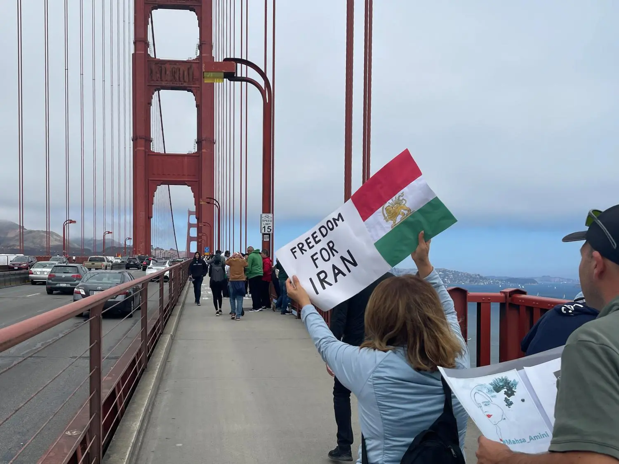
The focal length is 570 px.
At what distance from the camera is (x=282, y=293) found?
13.3 metres

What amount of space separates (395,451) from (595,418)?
0.92m

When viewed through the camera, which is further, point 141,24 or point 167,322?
point 141,24

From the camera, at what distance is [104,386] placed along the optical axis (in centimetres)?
392

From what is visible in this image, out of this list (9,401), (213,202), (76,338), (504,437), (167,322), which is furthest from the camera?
(213,202)

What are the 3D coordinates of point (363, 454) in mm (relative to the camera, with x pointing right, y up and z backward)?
(187, -774, -1997)

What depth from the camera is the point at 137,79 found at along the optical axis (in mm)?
48750

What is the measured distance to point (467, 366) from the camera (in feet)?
6.63

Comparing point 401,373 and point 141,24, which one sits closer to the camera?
point 401,373

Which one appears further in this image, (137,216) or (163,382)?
(137,216)

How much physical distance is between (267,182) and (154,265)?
92.9 feet

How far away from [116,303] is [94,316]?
3.84ft

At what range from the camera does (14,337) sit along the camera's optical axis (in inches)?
78.3

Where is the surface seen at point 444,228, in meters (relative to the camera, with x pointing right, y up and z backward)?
(0.57, 0.02, -2.42)

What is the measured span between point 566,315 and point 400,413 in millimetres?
912

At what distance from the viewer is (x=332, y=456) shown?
388 cm

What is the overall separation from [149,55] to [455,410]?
66773 mm

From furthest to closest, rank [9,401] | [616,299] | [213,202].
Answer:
1. [213,202]
2. [9,401]
3. [616,299]

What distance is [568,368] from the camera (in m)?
1.10

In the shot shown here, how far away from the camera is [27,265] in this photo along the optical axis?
42188mm

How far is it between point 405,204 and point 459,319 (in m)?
2.84

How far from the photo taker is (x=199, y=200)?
50.7 meters

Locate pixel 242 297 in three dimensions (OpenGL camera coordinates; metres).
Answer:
(-1.39, -1.36, -11.90)
